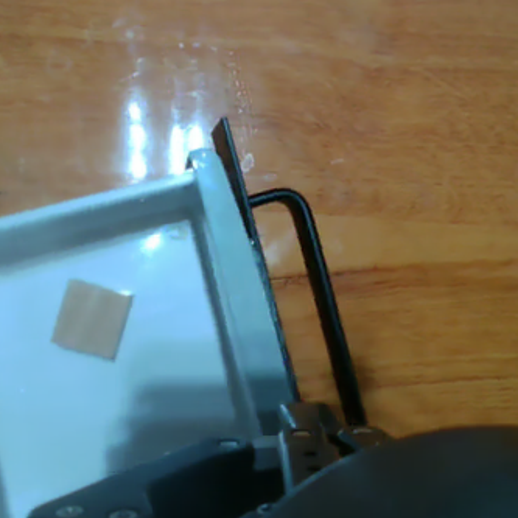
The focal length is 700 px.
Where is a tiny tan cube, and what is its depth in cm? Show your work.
Pixel: (92, 318)
Edges: (59, 310), (124, 329)
Size in the image = √((124 - 59)² + (329 - 310)²) = 68 px
True size ≈ 3.0 cm
Distance = focal length · true size / size in the image = 700 · 3.0 / 68 = 30.9 cm
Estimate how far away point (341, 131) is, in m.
0.460
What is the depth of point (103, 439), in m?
0.350
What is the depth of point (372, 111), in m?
0.460
